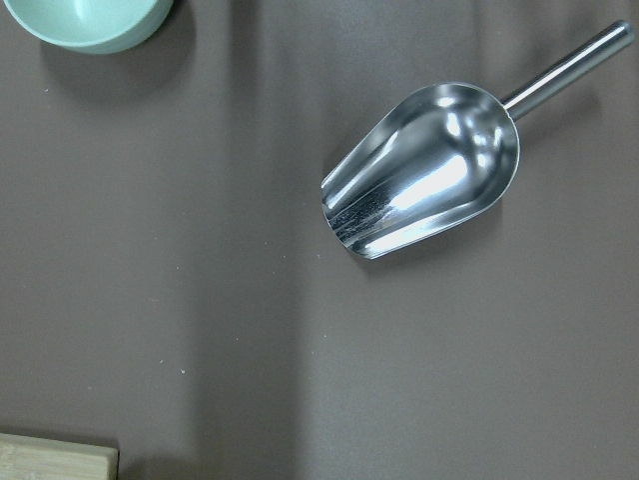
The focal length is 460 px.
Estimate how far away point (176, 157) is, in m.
0.38
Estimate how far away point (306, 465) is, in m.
0.36
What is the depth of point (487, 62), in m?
0.36
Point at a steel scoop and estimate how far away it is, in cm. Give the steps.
Position in the image: (424, 170)
Opposite edges: (341, 240), (569, 53)
Apparent span = sqrt((569 - 341)**2 + (240 - 53)**2) = 295 px
True span ~ 20.2 cm
Depth = focal length * true span / apparent span = 460 * 20.2 / 295 = 31.5 cm
